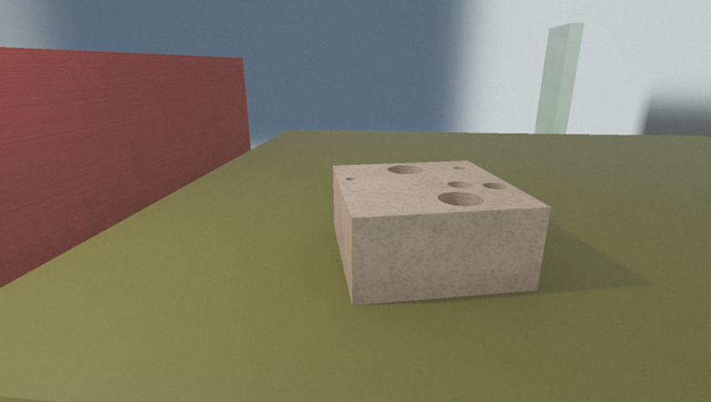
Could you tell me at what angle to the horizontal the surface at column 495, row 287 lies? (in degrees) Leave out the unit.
90
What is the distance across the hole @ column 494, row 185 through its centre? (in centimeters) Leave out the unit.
2
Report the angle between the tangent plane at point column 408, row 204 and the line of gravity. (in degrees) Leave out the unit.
90
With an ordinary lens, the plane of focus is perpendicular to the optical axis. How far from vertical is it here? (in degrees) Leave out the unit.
19
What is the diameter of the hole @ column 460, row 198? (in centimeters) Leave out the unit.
4
